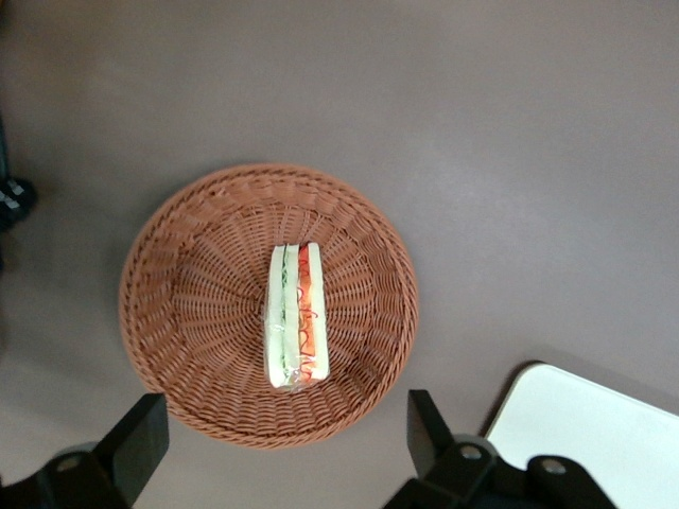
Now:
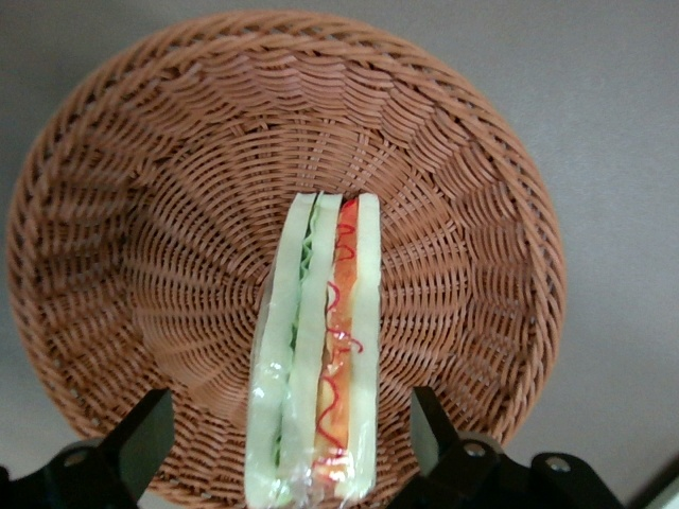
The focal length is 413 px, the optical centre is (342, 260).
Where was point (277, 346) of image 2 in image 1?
[277, 318]
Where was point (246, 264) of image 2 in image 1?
[249, 288]
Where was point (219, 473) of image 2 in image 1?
[240, 418]
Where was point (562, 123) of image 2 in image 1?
[408, 198]
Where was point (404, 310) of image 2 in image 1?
[340, 304]
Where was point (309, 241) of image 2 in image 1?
[284, 269]
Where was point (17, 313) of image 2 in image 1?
[124, 327]
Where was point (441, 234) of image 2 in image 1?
[354, 260]
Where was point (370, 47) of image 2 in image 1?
[306, 176]
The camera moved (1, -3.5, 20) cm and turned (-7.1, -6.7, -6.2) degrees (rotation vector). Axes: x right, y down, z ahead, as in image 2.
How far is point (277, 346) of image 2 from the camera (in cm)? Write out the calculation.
Match in image 1: (277, 318)
Lens distortion: small
Without the rotation = (277, 318) rotated by (7.1, 6.7, 6.2) degrees = (323, 262)
Disparity in y = 262 - 346 = -84 px
Pixels from centre = 262 - 260 = 2 px
Depth = (focal length · move down - pixels from centre · move ahead) / disparity = (413 · (-3.5) - 2 · 20) / (-84) = (-1445.5 - 40) / (-84) = -1485.5 / (-84) = 17.7 cm
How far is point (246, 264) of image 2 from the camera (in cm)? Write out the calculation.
Match in image 1: (249, 288)
Lens distortion: small
Without the rotation = (249, 288) rotated by (7.1, 6.7, 6.2) degrees = (299, 229)
Disparity in x = 299 - 246 = 53 px
Pixels from centre = 299 - 342 = -43 px
Depth = (focal length · move right - pixels from centre · move ahead) / disparity = (413 · 1 - (-43) · 20) / 53 = (413 - (-860)) / 53 = 1273 / 53 = 24.0 cm
